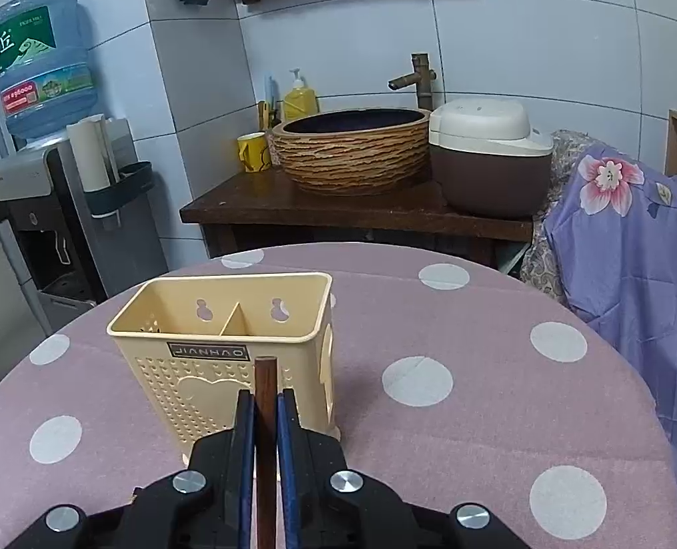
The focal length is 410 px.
* **farther object (the spot at pixel column 569, row 52 | the spot at pixel column 183, row 528):** spot at pixel column 569, row 52
* **lens-to-spot at pixel column 161, row 215 distance (m):** 1.06
* **the spot at pixel column 382, row 116 depth from viewpoint (m):** 1.05
